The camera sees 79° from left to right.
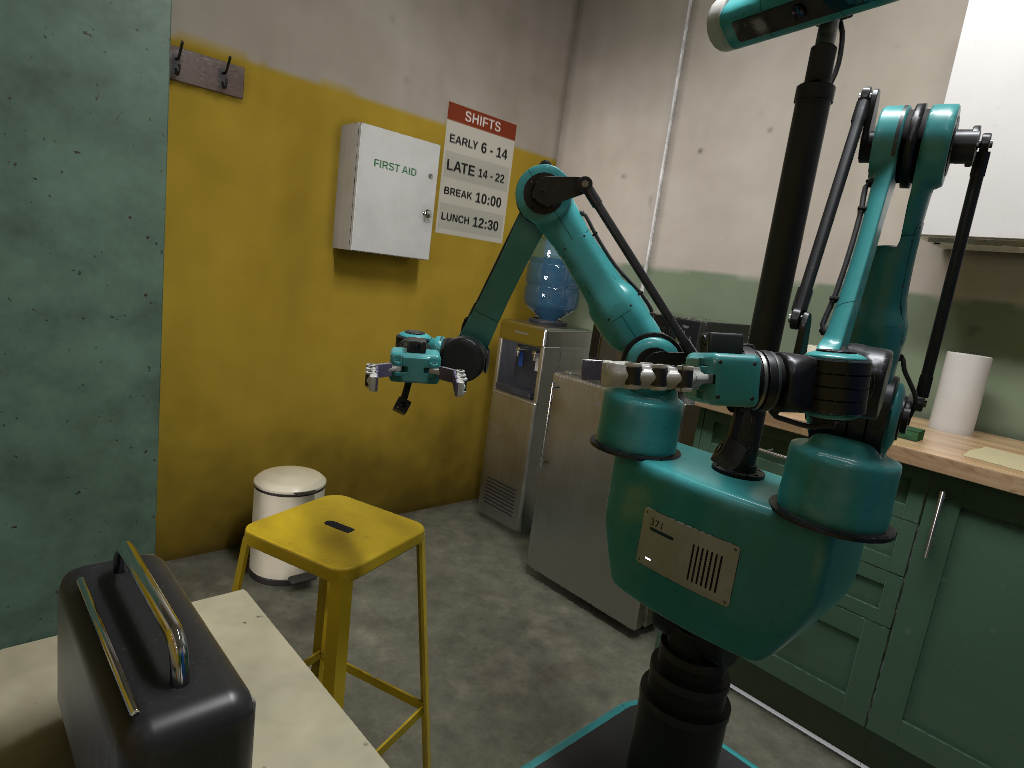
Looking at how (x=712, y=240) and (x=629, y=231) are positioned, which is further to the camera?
(x=629, y=231)

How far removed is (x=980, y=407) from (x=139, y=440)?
2.523 meters

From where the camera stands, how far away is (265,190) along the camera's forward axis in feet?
7.299

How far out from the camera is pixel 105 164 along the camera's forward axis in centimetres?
160.5

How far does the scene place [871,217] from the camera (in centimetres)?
76.4

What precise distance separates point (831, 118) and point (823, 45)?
1.468 meters

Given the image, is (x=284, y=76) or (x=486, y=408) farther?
(x=486, y=408)

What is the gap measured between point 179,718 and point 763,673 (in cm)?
191.6

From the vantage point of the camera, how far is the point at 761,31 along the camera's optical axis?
3.247 ft

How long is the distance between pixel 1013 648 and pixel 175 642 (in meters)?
1.742

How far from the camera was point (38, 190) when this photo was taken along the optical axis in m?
1.530

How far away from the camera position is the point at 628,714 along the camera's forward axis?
4.706 ft

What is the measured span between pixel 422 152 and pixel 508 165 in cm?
60.8

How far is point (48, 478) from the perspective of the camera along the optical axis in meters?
1.676

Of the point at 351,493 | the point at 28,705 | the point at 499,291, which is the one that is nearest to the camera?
the point at 28,705

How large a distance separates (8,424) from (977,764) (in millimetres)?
2519

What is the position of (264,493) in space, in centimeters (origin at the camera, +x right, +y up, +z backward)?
(-85.8, -38.0, -215.1)

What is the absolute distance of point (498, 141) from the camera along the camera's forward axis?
9.417 ft

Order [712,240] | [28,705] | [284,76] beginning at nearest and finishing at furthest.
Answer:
[28,705] → [284,76] → [712,240]

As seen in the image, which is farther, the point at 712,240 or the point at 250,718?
the point at 712,240

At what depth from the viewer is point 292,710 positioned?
2.049ft

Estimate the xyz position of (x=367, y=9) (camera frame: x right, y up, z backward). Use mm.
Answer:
(-542, 1405, -2329)

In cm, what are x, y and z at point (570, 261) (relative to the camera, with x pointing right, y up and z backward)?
(10.4, 21.7, -109.9)
